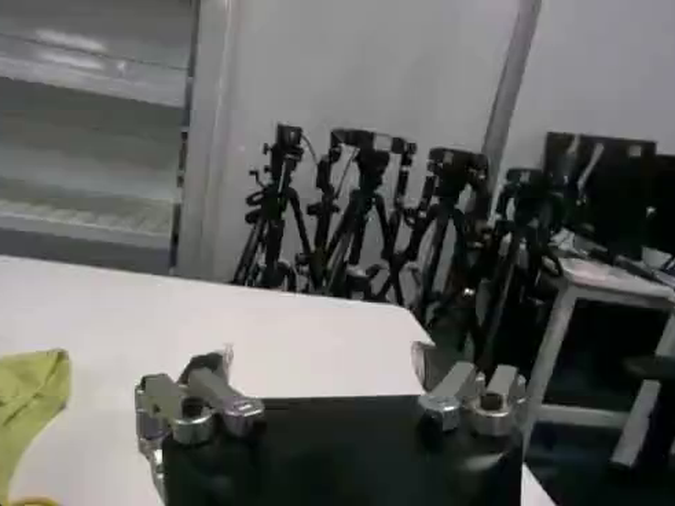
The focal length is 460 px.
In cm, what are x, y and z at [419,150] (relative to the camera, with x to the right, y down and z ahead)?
(32.7, -40.8, 184.7)

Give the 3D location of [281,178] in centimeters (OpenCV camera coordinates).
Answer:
(-14.7, -19.3, 117.9)

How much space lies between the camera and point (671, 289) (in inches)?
56.65

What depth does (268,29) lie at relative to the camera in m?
1.623

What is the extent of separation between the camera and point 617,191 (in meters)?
1.487

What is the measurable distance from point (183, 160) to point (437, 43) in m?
1.180

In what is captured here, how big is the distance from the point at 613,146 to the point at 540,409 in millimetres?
925

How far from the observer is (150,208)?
4.628ft

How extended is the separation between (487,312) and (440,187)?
42.7 centimetres

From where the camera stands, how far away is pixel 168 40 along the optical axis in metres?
1.450

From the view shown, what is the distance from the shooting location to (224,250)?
5.796ft

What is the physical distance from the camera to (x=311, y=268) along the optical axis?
54.85 inches

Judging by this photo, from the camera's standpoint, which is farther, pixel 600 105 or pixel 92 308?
pixel 600 105

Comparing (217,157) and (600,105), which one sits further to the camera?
(600,105)

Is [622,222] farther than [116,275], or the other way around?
[622,222]

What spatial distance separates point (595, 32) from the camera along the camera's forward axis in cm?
184.1

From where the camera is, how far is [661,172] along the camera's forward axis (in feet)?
5.102

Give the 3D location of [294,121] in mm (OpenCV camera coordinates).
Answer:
(-163, -495, 1725)

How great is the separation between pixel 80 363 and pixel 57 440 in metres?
0.122

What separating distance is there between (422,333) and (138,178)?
1173mm

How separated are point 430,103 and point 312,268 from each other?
87.7 cm

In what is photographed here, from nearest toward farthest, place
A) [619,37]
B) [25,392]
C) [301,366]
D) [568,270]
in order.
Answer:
[25,392]
[301,366]
[568,270]
[619,37]

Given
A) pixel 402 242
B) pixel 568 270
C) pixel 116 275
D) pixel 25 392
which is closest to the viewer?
pixel 25 392
